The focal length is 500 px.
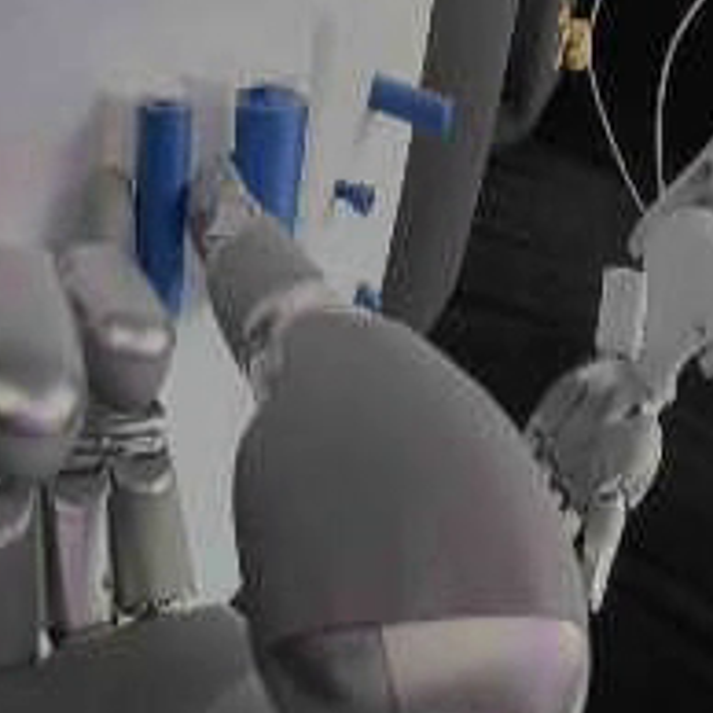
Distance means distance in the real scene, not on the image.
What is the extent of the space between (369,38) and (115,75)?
0.160 m

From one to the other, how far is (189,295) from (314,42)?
102 millimetres

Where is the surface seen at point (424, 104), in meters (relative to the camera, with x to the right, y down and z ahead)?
(0.038, -0.099, 0.243)

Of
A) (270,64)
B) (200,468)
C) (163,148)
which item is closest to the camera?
(163,148)

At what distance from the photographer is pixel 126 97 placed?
12.0cm

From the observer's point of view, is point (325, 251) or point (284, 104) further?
point (325, 251)

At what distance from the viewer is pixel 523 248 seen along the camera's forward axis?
1854 mm

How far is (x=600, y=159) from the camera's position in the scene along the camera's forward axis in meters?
2.709

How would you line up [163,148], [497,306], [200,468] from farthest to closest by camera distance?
[497,306] > [200,468] > [163,148]

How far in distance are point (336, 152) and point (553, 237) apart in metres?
1.929

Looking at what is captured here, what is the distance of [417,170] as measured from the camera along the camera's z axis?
0.417 m

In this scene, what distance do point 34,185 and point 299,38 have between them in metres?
0.122

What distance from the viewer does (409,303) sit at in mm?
572

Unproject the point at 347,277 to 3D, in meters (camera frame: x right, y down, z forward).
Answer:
(-0.005, -0.040, 0.322)

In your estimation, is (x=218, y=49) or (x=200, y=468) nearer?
(x=218, y=49)

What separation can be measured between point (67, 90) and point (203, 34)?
52mm

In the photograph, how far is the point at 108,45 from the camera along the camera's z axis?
0.357 feet

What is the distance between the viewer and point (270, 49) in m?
0.171

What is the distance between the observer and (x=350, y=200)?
0.247 meters

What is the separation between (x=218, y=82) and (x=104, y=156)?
0.049 metres

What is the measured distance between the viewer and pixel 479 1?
1.443ft

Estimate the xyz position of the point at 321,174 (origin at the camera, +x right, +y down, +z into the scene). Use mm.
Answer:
(-15, -71, 239)
